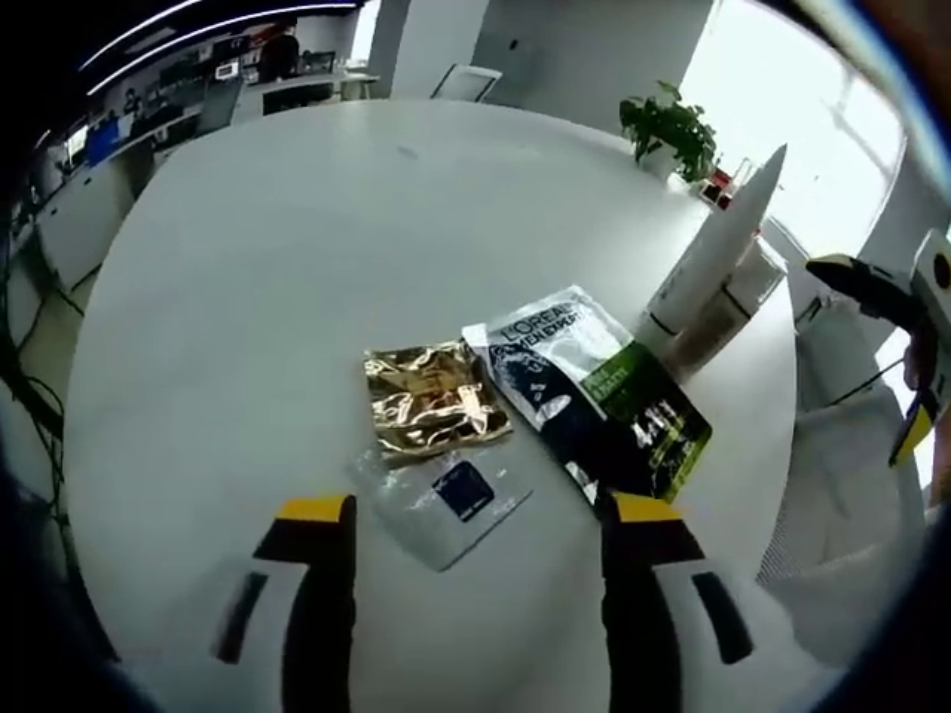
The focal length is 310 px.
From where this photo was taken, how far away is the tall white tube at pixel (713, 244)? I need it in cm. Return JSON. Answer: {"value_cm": 14}
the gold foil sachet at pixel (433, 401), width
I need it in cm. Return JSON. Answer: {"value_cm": 6}
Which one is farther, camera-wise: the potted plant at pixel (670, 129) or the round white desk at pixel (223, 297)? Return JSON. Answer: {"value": "potted plant"}
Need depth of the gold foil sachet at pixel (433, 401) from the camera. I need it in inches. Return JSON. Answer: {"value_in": 6}
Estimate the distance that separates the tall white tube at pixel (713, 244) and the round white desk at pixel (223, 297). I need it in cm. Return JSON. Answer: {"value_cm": 31}
